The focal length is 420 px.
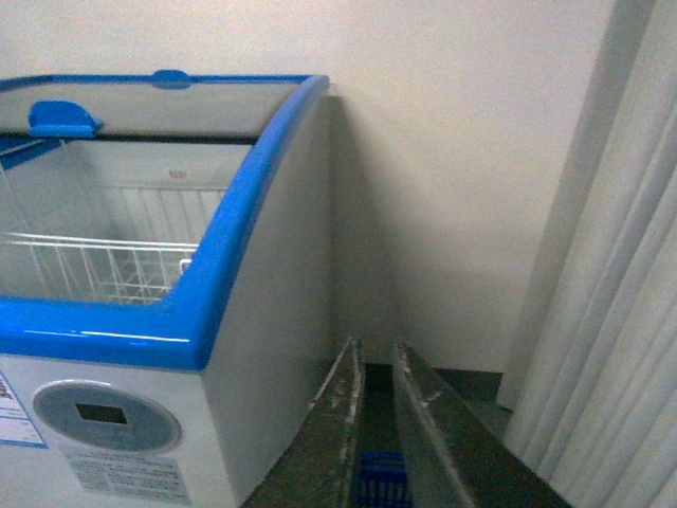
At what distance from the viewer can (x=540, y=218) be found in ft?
2.47

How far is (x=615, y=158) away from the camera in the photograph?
20.87 inches

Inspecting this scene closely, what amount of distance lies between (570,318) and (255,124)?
52.9 cm

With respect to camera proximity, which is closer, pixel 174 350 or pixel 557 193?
pixel 174 350

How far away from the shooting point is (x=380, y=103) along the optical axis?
0.67 metres

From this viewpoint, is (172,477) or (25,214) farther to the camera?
(25,214)

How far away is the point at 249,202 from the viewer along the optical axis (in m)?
0.33

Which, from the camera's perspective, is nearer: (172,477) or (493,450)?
(493,450)

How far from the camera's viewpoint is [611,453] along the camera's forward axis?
537 mm

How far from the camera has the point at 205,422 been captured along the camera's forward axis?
0.27m

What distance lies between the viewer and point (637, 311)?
497mm

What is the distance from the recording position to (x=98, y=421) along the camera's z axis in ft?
0.92

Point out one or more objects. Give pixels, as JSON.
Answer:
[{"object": "blue mesh basket", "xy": [379, 479]}]

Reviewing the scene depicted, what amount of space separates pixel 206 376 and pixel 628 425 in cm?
50.8

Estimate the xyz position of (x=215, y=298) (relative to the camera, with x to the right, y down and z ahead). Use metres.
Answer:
(-0.077, 0.025, 0.262)

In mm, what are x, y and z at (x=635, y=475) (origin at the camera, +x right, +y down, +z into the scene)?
(350, 256, 494)

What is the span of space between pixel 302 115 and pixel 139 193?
42.5 cm

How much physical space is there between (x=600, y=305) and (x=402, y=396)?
598 mm
